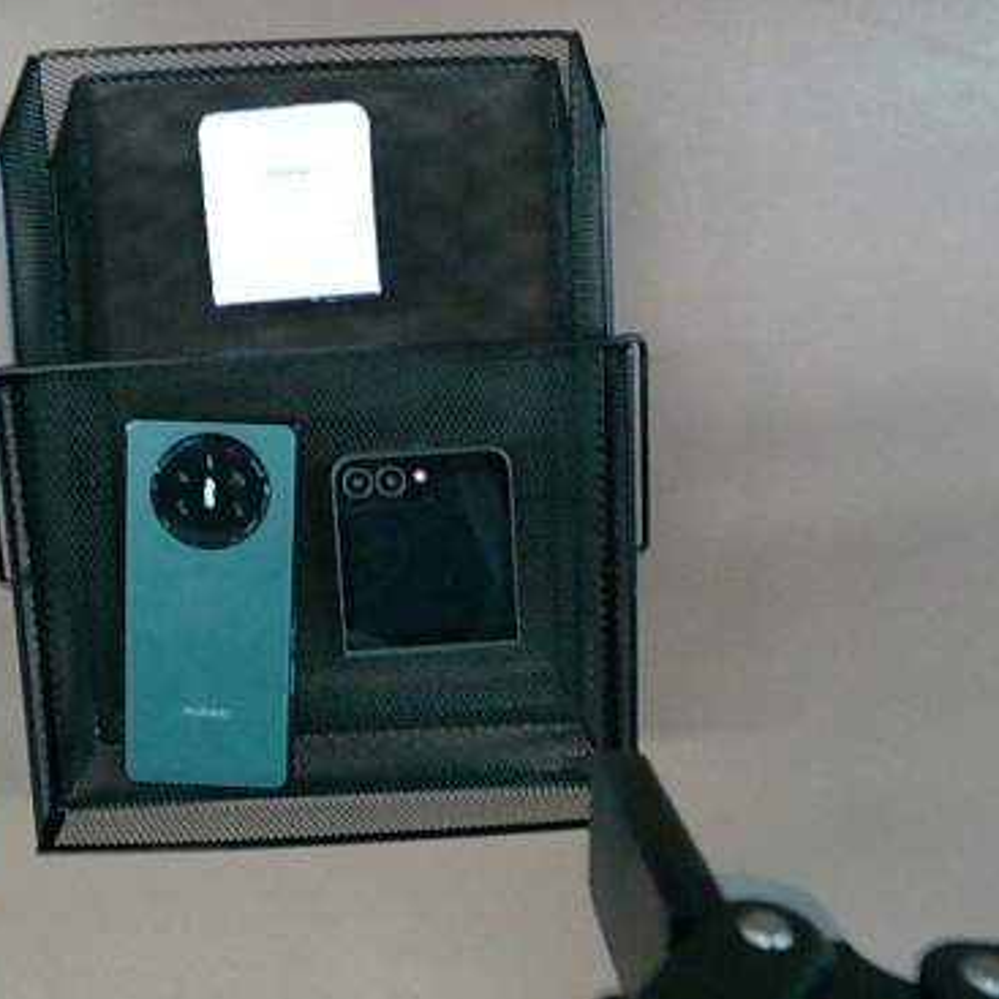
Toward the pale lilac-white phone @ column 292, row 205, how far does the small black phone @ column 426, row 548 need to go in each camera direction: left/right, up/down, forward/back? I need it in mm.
61 millimeters to the left; 158 millimeters up; 111 millimeters forward
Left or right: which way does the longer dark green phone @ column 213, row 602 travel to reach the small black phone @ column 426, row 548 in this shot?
right
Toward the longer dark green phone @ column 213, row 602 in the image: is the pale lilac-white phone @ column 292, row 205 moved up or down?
down
